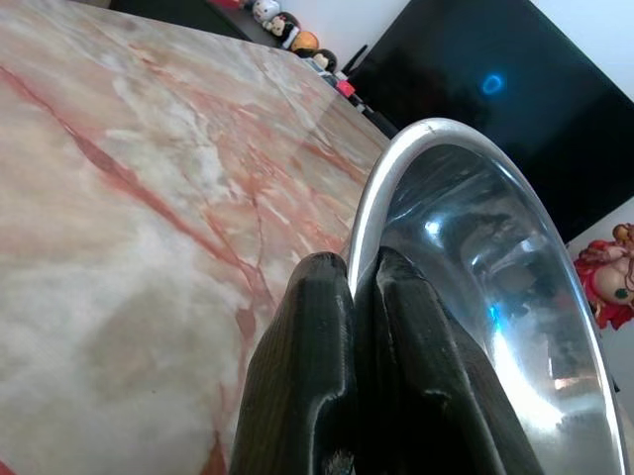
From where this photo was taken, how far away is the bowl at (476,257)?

It's 7.8 inches away.

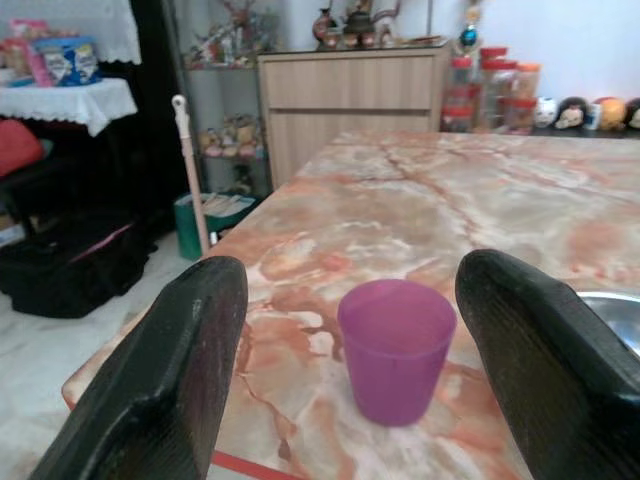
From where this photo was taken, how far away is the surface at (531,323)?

It's 2.7 inches away.

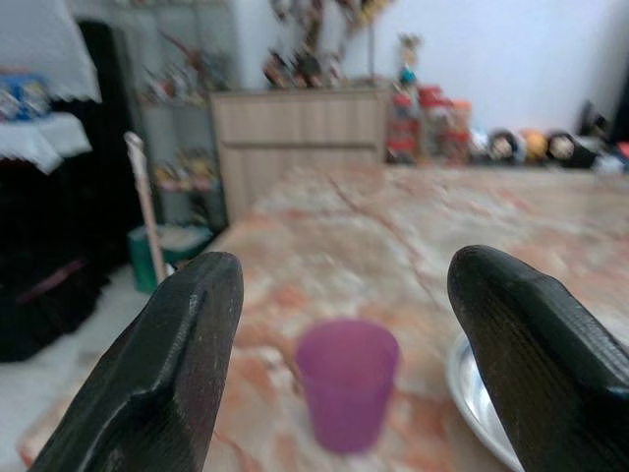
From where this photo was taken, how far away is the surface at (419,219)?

It's 27.2 inches away.

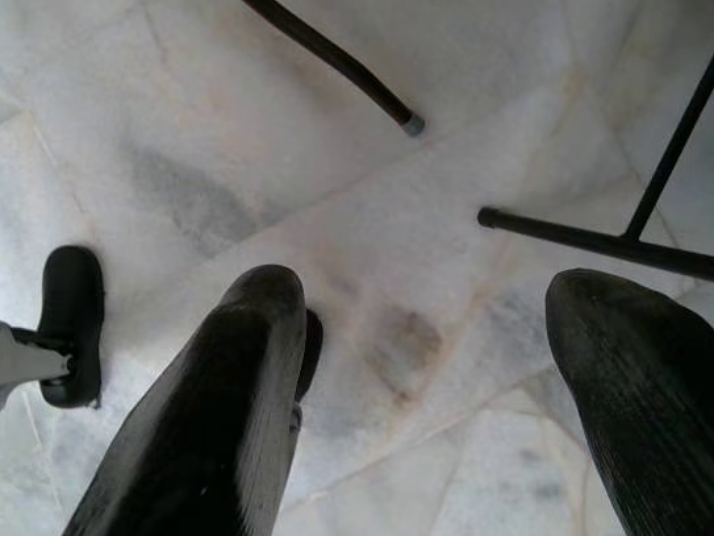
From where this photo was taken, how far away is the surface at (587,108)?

It's 26.0 inches away.

